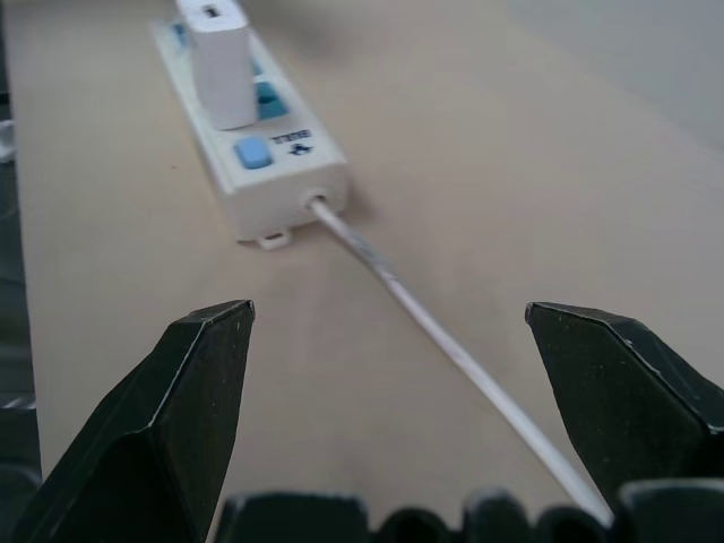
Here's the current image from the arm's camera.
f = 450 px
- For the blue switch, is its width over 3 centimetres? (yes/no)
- No.
